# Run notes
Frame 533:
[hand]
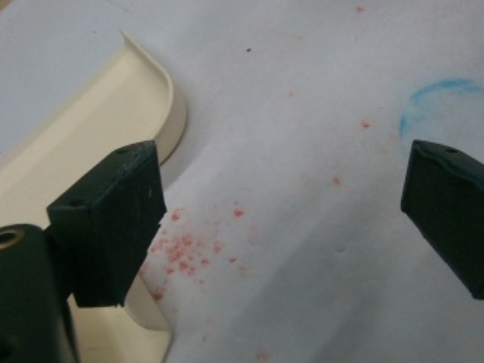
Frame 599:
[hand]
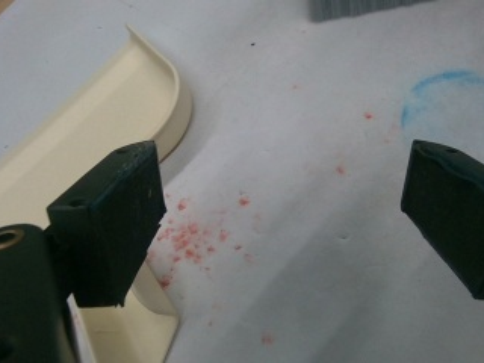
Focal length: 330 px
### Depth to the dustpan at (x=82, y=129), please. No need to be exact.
About 8 inches from the camera.

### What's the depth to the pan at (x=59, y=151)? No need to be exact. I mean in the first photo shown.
It's 8 inches away.

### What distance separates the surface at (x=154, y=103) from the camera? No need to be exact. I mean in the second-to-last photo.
The depth is 8 inches.

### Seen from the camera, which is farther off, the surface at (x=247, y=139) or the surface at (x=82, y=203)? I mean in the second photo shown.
Probably the surface at (x=247, y=139).

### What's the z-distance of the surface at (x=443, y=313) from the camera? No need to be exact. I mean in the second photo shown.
Estimated at 4 inches.

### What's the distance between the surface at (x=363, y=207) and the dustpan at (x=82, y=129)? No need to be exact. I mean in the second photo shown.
Somewhere around 7 inches.

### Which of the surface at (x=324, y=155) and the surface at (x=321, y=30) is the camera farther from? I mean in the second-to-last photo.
The surface at (x=321, y=30) is more distant.

